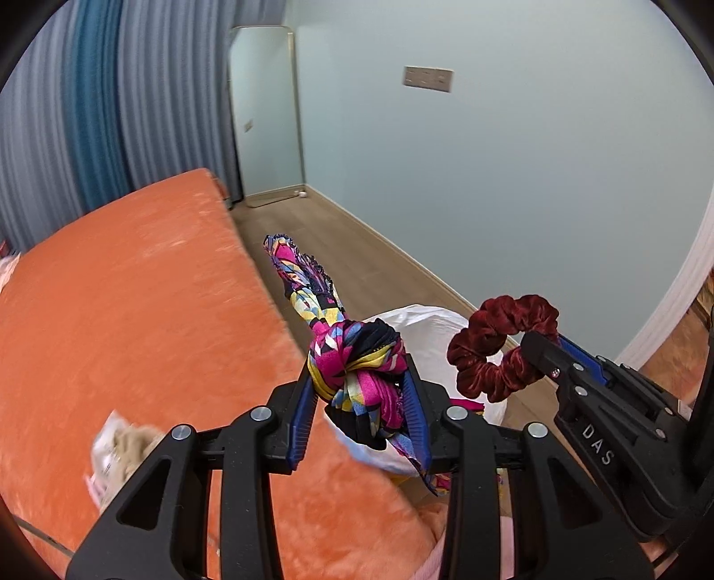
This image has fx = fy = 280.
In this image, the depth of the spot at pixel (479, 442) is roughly 2.5 inches.
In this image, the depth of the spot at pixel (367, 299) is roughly 48.4 inches.
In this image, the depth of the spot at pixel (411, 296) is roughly 49.2 inches.
